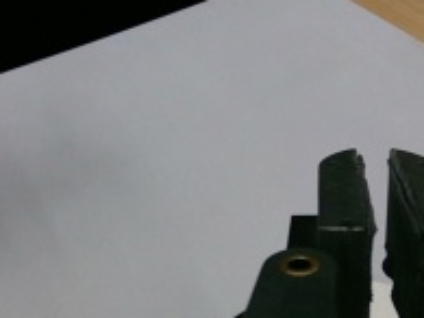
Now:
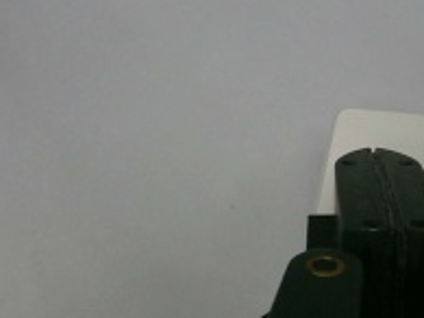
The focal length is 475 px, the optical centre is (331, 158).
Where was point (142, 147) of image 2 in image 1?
[228, 284]
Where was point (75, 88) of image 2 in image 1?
[187, 242]
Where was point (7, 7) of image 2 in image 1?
[144, 183]
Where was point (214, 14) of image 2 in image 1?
[273, 204]
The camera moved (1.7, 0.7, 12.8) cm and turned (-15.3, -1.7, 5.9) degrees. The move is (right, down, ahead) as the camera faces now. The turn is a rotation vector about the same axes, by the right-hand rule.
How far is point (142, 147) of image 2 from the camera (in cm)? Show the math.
Match in image 1: (228, 284)
Lens distortion: small
Without the rotation = (228, 284) rotated by (15.3, 1.7, -5.9) degrees = (253, 163)
Shift in x = 253 − 142 = 111 px
Pixels from centre = 253 − 331 = -78 px
Depth = (focal length × move right − pixels from centre × move ahead) ÷ shift = (475 × 1.7 − (-78) × 12.8) ÷ 111 = (807.5 − (-998.4)) ÷ 111 = 1805.9 ÷ 111 = 16.3 cm
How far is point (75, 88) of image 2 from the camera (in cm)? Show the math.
Match in image 1: (187, 242)
Lens distortion: small
Without the rotation = (187, 242) rotated by (15.3, 1.7, -5.9) degrees = (207, 128)
Shift in x = 207 − 75 = 132 px
Pixels from centre = 207 − 331 = -124 px
Depth = (focal length × move right − pixels from centre × move ahead) ÷ shift = (475 × 1.7 − (-124) × 12.8) ÷ 132 = (807.5 − (-1587.2)) ÷ 132 = 2394.7 ÷ 132 = 18.1 cm
